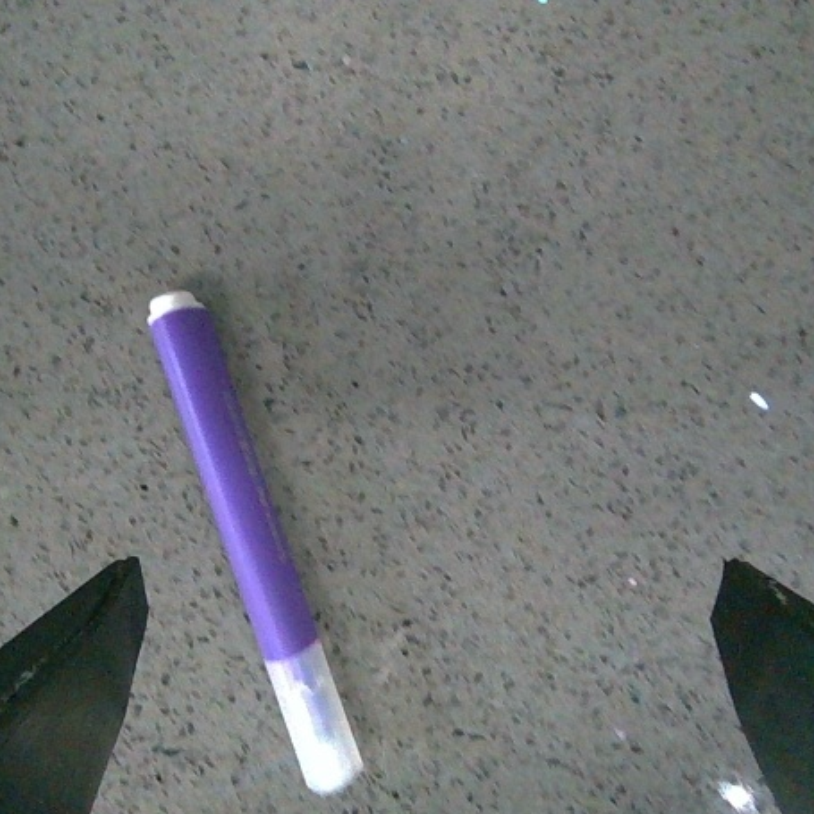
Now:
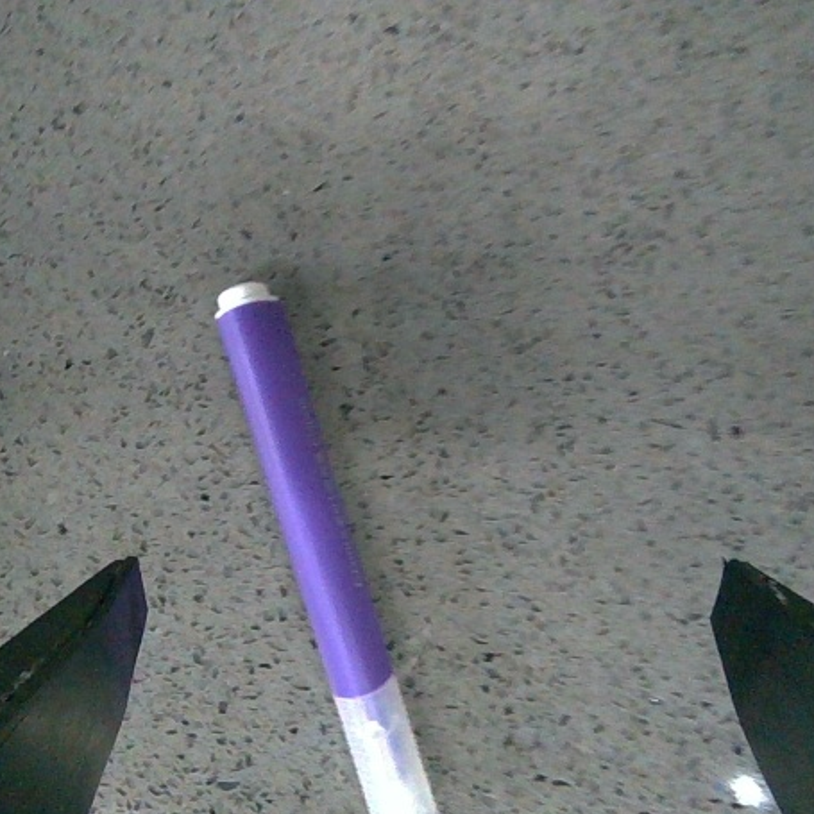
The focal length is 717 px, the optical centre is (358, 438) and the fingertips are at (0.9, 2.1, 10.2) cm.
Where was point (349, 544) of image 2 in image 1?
[274, 524]
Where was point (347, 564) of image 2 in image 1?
[272, 541]
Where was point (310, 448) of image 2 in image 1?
[235, 438]
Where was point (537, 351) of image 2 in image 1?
[439, 345]
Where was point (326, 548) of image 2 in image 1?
[252, 526]
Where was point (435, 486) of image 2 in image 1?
[352, 469]
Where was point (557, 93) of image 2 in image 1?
[449, 117]
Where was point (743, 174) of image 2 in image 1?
[616, 183]
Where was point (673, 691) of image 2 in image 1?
[575, 648]
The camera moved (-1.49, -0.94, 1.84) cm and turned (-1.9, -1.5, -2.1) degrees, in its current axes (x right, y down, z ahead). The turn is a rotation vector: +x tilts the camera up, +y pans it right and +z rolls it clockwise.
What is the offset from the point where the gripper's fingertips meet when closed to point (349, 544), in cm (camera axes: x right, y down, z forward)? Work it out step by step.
Match in image 1: (274, 524)
Lens distortion: small
With the camera's turn undone = (274, 524) rotated by (1.9, 1.5, 2.1) degrees = (291, 497)
Disparity in x = 291 - 349 = -58 px
Pixels from centre = 291 - 358 = -67 px
Depth = (focal length * move right - pixels from centre * move ahead) / disparity = (717 * (-1.49) - (-67) * 1.84) / (-58) = (-1068.33 - (-123.28)) / (-58) = -945.05 / (-58) = 16.3 cm
Right of the camera = (x - centre x) * depth / focal length = (349 - 358) * 16.3 / 717 = -0.2 cm
Down from the camera = (y - centre y) * depth / focal length = (544 - 438) * 16.3 / 717 = 2.4 cm
Offset = (right, down, depth) - fingertips = (-0.2, 2.4, 16.3) - (0.9, 2.1, 10.2) = (-1.1, 0.3, 6.1) cm
Would closing now pinch that exact spot? no
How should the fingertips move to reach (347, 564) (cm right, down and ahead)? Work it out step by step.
Match in image 1: (272, 541)
Lens distortion: small
With the camera's turn undone = (272, 541) rotated by (1.9, 1.5, 2.1) degrees = (288, 514)
Disparity in x = 288 - 347 = -59 px
Pixels from centre = 288 - 358 = -70 px
Depth = (focal length * move right - pixels from centre * move ahead) / disparity = (717 * (-1.49) - (-70) * 1.84) / (-59) = (-1068.33 - (-128.8)) / (-59) = -939.53 / (-59) = 15.9 cm
Right of the camera = (x - centre x) * depth / focal length = (347 - 358) * 15.9 / 717 = -0.2 cm
Down from the camera = (y - centre y) * depth / focal length = (564 - 438) * 15.9 / 717 = 2.8 cm
Offset = (right, down, depth) - fingertips = (-0.2, 2.8, 15.9) - (0.9, 2.1, 10.2) = (-1.1, 0.7, 5.7) cm
Would closing now pinch that exact spot? no
